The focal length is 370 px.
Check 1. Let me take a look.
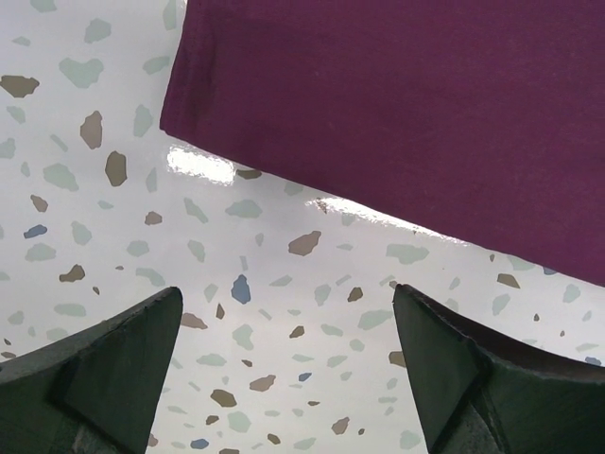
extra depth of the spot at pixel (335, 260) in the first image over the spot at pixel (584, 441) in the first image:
0.174 m.
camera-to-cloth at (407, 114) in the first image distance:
0.193 m.
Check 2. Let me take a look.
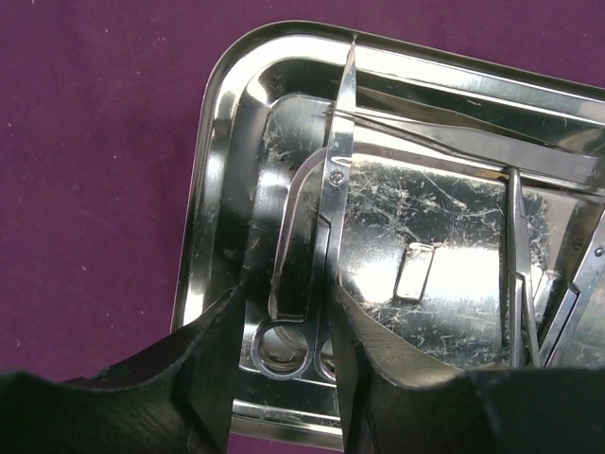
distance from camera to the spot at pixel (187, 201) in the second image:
0.146 m.
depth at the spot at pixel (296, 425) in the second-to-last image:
0.288 m.
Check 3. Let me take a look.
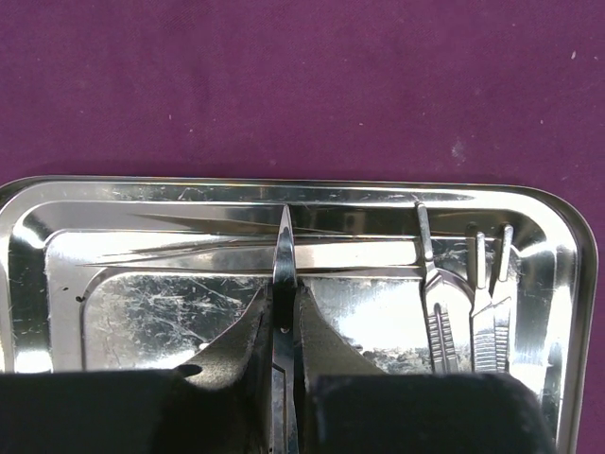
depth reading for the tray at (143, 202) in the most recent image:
0.147 m.
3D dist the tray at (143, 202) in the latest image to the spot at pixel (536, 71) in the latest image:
0.161 m.
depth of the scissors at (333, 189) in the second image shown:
0.144 m.
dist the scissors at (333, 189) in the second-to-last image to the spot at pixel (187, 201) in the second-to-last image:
0.058 m.
